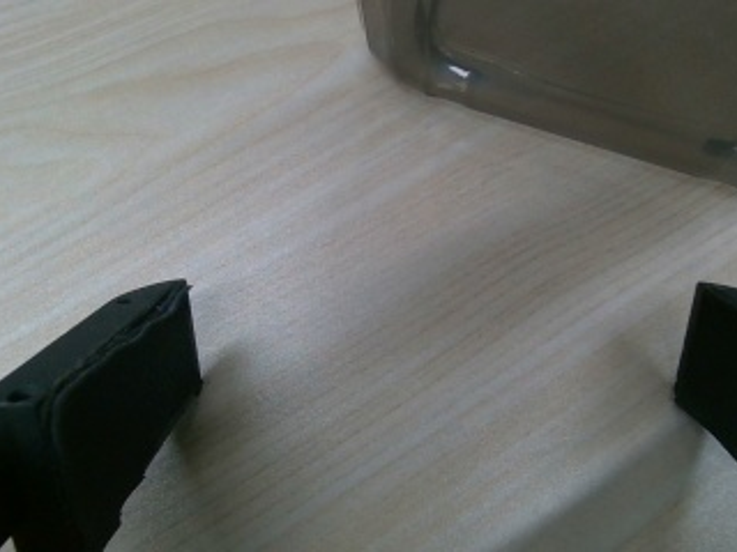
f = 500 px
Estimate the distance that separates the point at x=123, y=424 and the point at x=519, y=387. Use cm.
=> 7.1 cm.
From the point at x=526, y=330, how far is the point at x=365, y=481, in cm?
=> 4.5 cm.
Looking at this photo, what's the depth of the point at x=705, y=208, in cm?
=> 11.6 cm.
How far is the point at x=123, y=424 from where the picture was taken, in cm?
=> 6.8 cm.
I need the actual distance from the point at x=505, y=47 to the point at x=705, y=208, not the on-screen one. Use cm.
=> 6.9 cm.
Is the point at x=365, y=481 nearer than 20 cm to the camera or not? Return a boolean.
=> True
